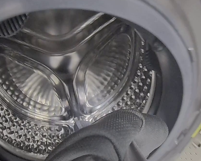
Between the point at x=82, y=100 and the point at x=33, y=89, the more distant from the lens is the point at x=82, y=100.
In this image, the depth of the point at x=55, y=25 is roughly thirty-two centimetres.
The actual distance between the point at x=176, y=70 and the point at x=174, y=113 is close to eight centimetres.
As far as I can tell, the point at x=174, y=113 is seventeen centimetres from the camera.
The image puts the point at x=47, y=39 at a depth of thirty-three centimetres.
